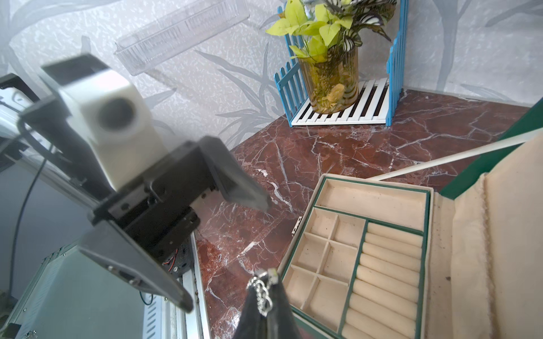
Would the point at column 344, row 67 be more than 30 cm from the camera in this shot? yes
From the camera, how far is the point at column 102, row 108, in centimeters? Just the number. 10.9
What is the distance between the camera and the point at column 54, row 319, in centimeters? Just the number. 46.9
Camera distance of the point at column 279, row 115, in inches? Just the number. 32.0
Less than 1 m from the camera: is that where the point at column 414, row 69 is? yes
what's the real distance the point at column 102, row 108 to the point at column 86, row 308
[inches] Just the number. 23.0
